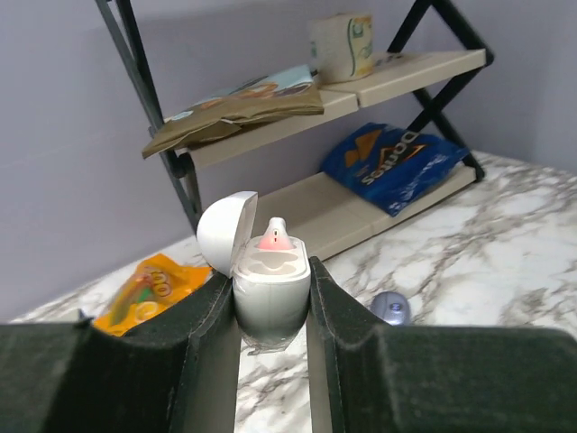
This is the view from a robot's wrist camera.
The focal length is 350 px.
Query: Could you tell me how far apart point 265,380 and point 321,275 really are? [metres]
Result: roughly 0.329 m
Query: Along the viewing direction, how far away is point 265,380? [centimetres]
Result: roughly 39.7 cm
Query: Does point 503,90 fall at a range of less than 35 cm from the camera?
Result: nope
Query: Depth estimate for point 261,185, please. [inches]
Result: roughly 29.3 in
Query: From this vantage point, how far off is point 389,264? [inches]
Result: roughly 20.4 in
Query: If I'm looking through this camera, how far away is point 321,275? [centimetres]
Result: roughly 11.3 cm
